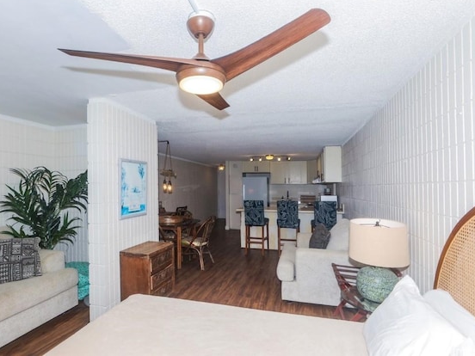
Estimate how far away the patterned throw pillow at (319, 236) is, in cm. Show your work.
Endpoints: (319, 223), (319, 249)
Physical span ≈ 34.3 cm
Span in the image = 249 - 223 = 26 px
Focal length ≈ 260 px
Distance = focal length * physical span / span in the image = 260 * 34.3 / 26 = 343.0 cm
